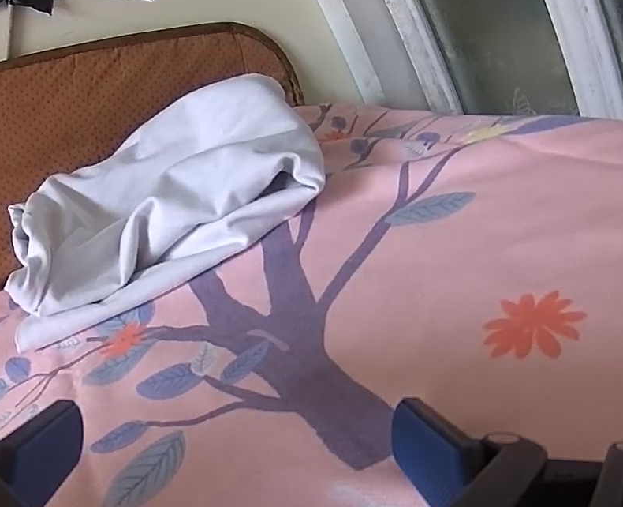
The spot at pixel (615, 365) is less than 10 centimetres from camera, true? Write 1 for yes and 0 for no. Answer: 0
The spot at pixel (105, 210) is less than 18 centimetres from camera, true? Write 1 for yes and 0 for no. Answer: 0
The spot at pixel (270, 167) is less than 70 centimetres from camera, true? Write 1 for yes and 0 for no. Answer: 1
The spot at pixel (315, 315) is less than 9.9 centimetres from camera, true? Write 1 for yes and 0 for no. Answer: 0
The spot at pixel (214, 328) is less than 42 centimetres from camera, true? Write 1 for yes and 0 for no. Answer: 1
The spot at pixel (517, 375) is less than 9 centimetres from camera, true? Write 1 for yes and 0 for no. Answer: 0
